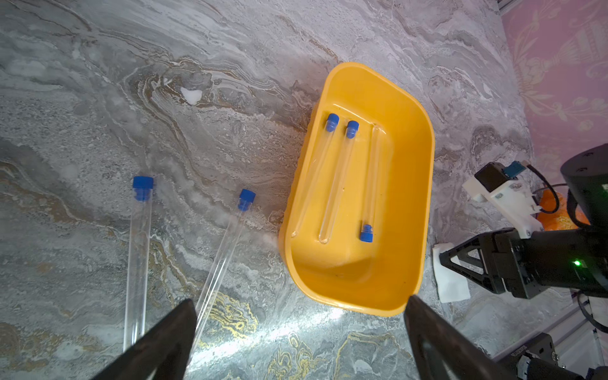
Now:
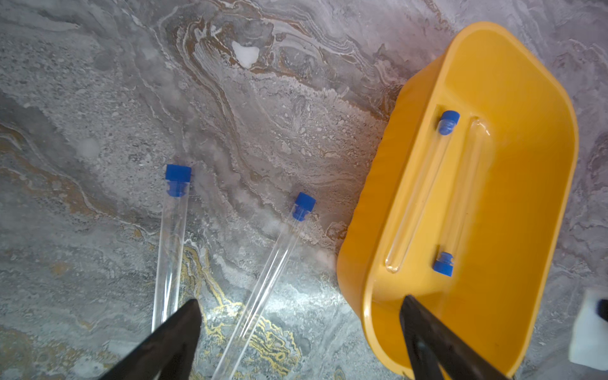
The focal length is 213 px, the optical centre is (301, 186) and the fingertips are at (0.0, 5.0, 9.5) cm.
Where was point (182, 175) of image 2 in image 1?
[146, 184]
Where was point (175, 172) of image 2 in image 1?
[140, 182]
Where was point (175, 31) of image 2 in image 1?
[136, 84]
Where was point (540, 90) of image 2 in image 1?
[401, 100]
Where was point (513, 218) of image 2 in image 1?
[406, 191]
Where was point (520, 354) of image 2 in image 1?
[418, 281]
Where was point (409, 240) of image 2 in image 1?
[335, 218]
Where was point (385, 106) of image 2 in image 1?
[304, 122]
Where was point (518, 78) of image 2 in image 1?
[386, 94]
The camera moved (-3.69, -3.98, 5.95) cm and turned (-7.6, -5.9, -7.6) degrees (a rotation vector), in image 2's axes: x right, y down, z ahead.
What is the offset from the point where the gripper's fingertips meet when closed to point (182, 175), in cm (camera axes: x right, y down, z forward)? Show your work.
Same point in image 1: (146, 184)
Lens distortion: small
Without the rotation = (146, 184) rotated by (7.6, 5.9, 7.6) degrees = (179, 138)
Disparity in y = 138 - 175 = -37 px
Pixels from centre = 138 - 186 = -48 px
Depth = (focal length · move down - pixels from centre · move ahead) / disparity = (213 · (-3.98) - (-48) · 5.95) / (-37) = (-847.74 - (-285.6)) / (-37) = -562.14 / (-37) = 15.2 cm
Right of the camera = (x - centre x) · depth / focal length = (182 - 301) · 15.2 / 213 = -8.5 cm
Down from the camera = (y - centre y) · depth / focal length = (175 - 186) · 15.2 / 213 = -0.8 cm
From the fingertips = (right, down, depth) - fingertips = (-8.5, -0.8, 15.2) - (0.0, 5.0, 9.5) = (-8.5, -5.8, 5.7) cm
Between the fingers? no
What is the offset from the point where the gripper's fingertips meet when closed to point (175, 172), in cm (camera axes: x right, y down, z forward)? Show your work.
Same point in image 1: (140, 182)
Lens distortion: small
Without the rotation = (140, 182) rotated by (7.6, 5.9, 7.6) degrees = (173, 136)
Disparity in y = 136 - 172 = -36 px
Pixels from centre = 136 - 186 = -50 px
Depth = (focal length · move down - pixels from centre · move ahead) / disparity = (213 · (-3.98) - (-50) · 5.95) / (-36) = (-847.74 - (-297.5)) / (-36) = -550.24 / (-36) = 15.3 cm
Right of the camera = (x - centre x) · depth / focal length = (175 - 301) · 15.3 / 213 = -9.1 cm
Down from the camera = (y - centre y) · depth / focal length = (172 - 186) · 15.3 / 213 = -1.0 cm
From the fingertips = (right, down, depth) - fingertips = (-9.1, -1.0, 15.3) - (0.0, 5.0, 9.5) = (-9.1, -6.0, 5.8) cm
Between the fingers? no
